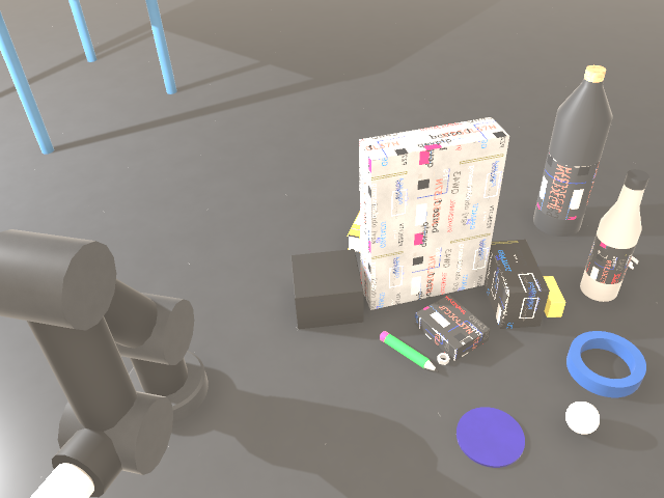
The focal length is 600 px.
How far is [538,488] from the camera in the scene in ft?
2.507

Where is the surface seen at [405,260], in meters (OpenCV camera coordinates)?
(0.116, 0.019, 0.957)

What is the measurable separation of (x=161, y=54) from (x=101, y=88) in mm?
241

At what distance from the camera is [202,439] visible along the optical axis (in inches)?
32.92

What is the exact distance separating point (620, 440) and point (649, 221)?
51.7 cm

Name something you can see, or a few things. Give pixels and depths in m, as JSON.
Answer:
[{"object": "ball", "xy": [582, 417], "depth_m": 0.795}, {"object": "box", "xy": [429, 210], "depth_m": 0.903}]

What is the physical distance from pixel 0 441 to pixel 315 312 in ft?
1.587

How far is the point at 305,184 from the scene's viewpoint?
1.301 meters

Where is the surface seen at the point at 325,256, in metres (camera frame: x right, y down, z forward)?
(-0.011, 0.013, 1.007)

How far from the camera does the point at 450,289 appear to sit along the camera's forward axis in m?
1.029

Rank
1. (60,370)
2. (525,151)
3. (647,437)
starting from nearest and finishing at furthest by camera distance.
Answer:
1. (60,370)
2. (647,437)
3. (525,151)

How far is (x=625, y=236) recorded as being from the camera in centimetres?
91.5

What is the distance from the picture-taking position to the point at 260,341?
0.967 metres

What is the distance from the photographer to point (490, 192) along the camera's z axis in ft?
2.992

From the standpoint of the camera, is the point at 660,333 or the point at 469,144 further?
the point at 660,333

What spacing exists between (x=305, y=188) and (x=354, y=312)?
403 millimetres

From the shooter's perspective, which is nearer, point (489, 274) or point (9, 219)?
point (489, 274)

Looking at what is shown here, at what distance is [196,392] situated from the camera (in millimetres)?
857
